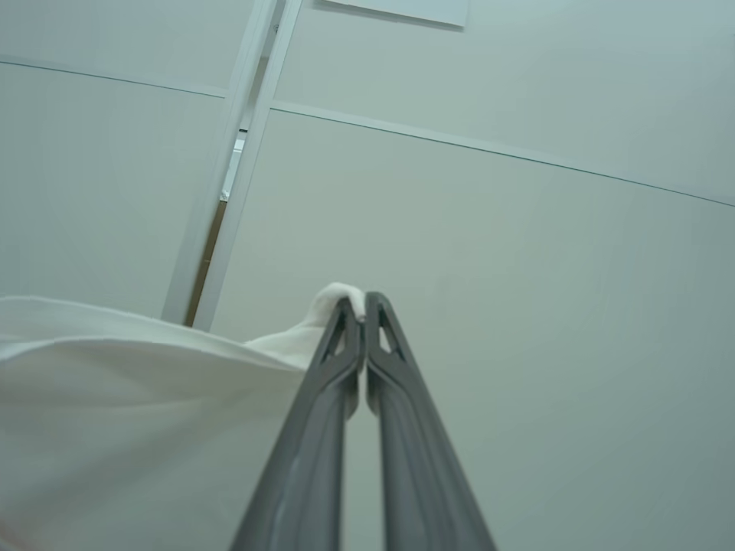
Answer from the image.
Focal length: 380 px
- depth reading for point (669, 497): 71.8 centimetres
- range to point (461, 370): 71.9 centimetres
- point (25, 236) distance to camera: 67.0 centimetres
- distance point (441, 366) to point (334, 49): 69.6 centimetres
- point (441, 366) depth (from camera): 71.6 centimetres
